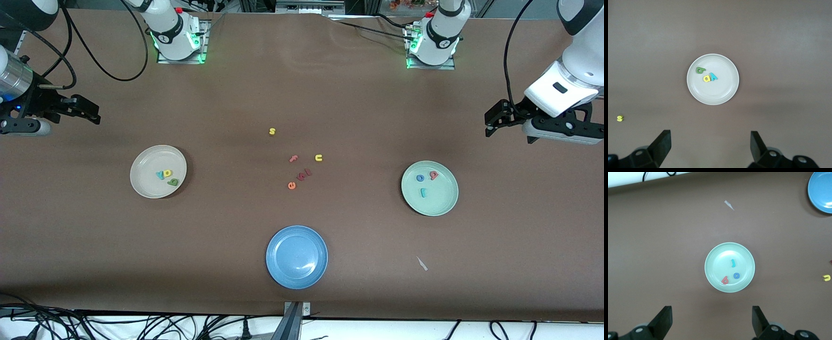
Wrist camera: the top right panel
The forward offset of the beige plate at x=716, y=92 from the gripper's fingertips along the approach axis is 0.382 m.
